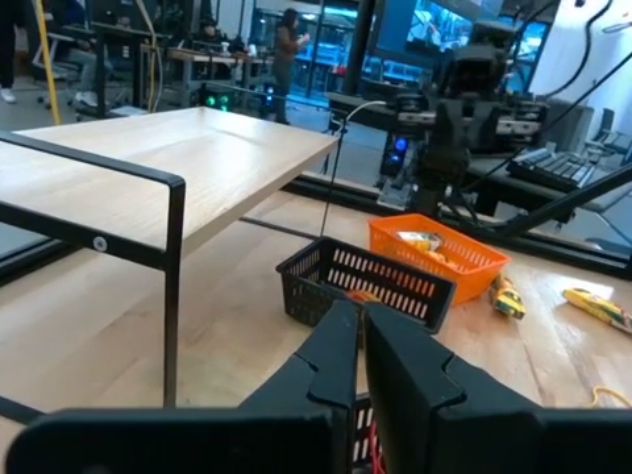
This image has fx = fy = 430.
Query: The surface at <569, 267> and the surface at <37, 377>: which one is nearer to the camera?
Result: surface at <37, 377>
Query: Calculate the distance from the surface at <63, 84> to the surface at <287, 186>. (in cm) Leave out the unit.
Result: 373
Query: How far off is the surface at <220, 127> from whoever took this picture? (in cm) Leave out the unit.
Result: 49
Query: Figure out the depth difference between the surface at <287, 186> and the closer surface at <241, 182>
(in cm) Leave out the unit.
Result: 49
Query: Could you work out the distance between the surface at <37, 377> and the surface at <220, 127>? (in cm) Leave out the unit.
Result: 31
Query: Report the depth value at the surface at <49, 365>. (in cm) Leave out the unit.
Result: 32
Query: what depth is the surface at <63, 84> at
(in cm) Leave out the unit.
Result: 364
